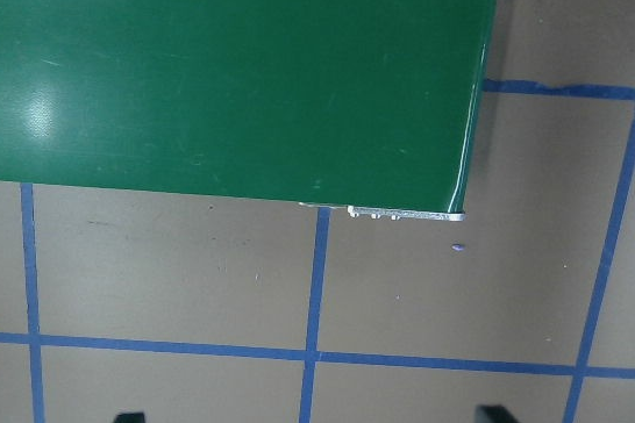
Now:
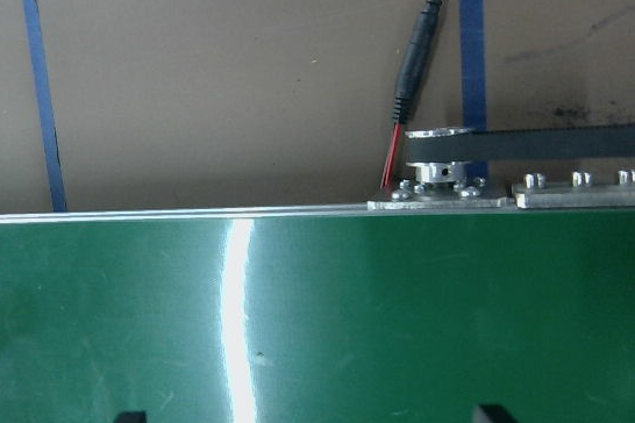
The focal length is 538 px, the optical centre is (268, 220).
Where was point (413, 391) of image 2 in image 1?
[303, 86]
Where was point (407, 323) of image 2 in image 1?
[304, 41]
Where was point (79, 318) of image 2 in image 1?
[62, 34]
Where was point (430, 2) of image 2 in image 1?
out of view
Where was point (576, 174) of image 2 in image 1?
out of view
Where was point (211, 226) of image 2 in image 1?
out of view
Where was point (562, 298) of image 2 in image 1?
[390, 28]
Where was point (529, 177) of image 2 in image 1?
out of view
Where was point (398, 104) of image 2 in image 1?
out of view
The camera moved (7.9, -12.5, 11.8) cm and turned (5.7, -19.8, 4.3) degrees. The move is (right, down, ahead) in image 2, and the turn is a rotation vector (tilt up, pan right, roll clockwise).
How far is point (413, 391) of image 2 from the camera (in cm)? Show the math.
Same point in image 1: (303, 86)
Lens distortion: small
Without the rotation = (303, 86) rotated by (-5.7, 19.8, -4.3) degrees = (490, 124)
Parallax in y = 124 - 391 = -267 px
Pixels from centre = 124 - 220 = -96 px
Depth = (focal length * move down - pixels from centre * move ahead) / parallax = (538 * (-12.5) - (-96) * 11.8) / (-267) = (-6725 - (-1132.8)) / (-267) = -5592.2 / (-267) = 20.9 cm
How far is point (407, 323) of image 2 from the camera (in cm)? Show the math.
Same point in image 1: (304, 41)
Lens distortion: small
Without the rotation = (304, 41) rotated by (-5.7, 19.8, -4.3) degrees = (486, 77)
Parallax in y = 77 - 323 = -246 px
Pixels from centre = 77 - 220 = -143 px
Depth = (focal length * move down - pixels from centre * move ahead) / parallax = (538 * (-12.5) - (-143) * 11.8) / (-246) = (-6725 - (-1687.4)) / (-246) = -5037.6 / (-246) = 20.5 cm
